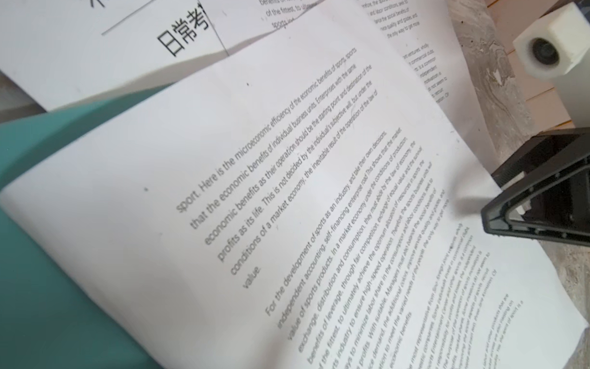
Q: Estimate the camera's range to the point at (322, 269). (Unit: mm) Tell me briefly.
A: The point at (322, 269) is at a depth of 139 mm.
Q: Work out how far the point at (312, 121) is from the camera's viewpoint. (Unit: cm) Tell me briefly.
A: The estimated depth of the point at (312, 121) from the camera is 16.0 cm.
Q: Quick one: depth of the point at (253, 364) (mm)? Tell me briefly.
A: The point at (253, 364) lies at roughly 110 mm from the camera.
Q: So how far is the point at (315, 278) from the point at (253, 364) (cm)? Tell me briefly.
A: The straight-line distance between the point at (315, 278) and the point at (253, 364) is 4.0 cm.
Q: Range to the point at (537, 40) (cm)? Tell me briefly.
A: Relative to the camera, the point at (537, 40) sits at a depth of 19.5 cm.
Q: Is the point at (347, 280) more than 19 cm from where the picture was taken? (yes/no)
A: No
